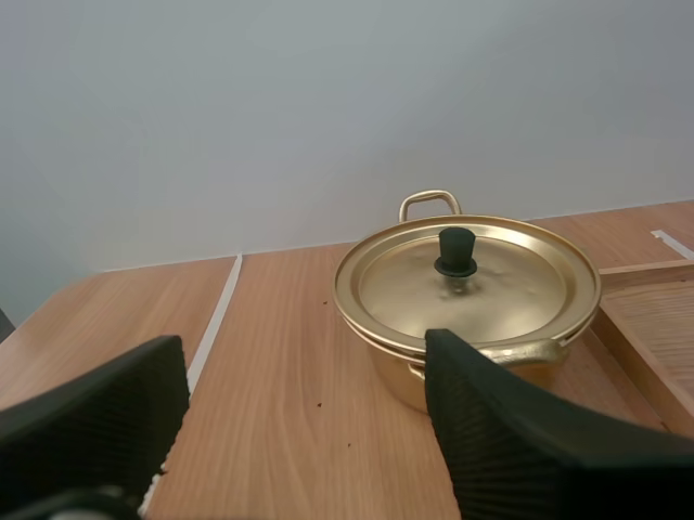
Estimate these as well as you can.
Q1. Guess how far the spot at pixel (x=33, y=154) is from the lens. I need it in m. Use a full sentence.
A1. The depth of the spot at pixel (x=33, y=154) is 0.436 m.

Q2. Range to the spot at pixel (x=72, y=203)? I need it in m. Use a full sentence.
A2. The spot at pixel (x=72, y=203) lies at roughly 0.464 m from the camera.

Q3. need distance the spot at pixel (x=215, y=216) to the spot at pixel (x=72, y=203)
I need it in m. Use a full sentence.
A3. The spot at pixel (x=215, y=216) and the spot at pixel (x=72, y=203) are 0.157 m apart.

Q4. For this image, determine the depth of the spot at pixel (x=325, y=137). I need it in m. Use a full sentence.
A4. The spot at pixel (x=325, y=137) sits 0.437 m from the camera.

Q5. depth of the spot at pixel (x=316, y=206)
I need it in m. Use a full sentence.
A5. In camera coordinates, the spot at pixel (x=316, y=206) has a depth of 0.477 m.

Q6. I want to know how far the spot at pixel (x=112, y=164) is from the camera. I need it in m. Use a full sentence.
A6. The picture puts the spot at pixel (x=112, y=164) at a depth of 0.443 m.

Q7. How far does the camera sit from the spot at pixel (x=50, y=154)? I need it in m. Use a full sentence.
A7. The camera's distance to the spot at pixel (x=50, y=154) comes out to 0.436 m.

Q8. What is the depth value of the spot at pixel (x=215, y=216)? I need it in m. Use a full sentence.
A8. The camera is separated from the spot at pixel (x=215, y=216) by 0.479 m.

